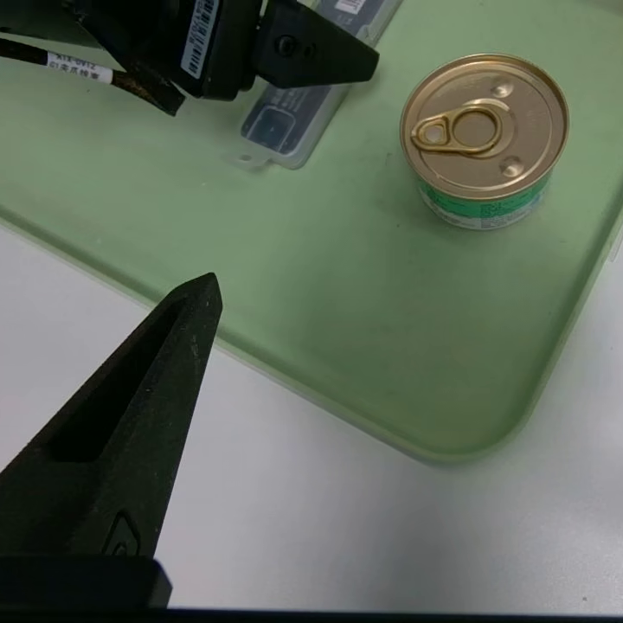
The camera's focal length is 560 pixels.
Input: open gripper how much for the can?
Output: 0.065 metres
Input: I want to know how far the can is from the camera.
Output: 0.226 metres
